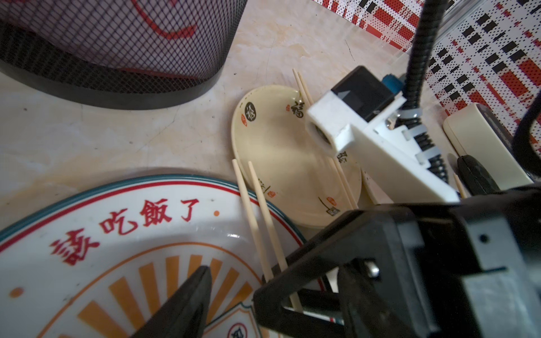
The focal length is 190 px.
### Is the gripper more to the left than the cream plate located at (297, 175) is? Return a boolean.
true

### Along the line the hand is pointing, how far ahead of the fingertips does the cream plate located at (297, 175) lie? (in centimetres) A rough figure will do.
Roughly 10 cm ahead of the tips.

